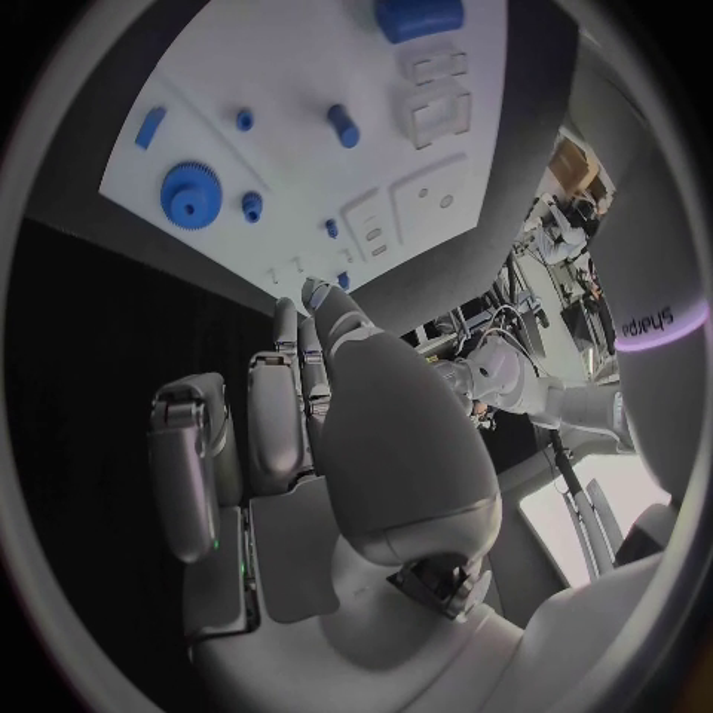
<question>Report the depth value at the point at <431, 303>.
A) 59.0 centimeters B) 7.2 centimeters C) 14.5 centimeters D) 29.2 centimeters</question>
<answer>A</answer>
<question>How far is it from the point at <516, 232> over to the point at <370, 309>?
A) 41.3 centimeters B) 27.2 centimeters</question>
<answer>A</answer>
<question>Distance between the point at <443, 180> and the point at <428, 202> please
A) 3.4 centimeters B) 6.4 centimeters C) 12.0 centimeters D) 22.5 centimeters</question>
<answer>A</answer>
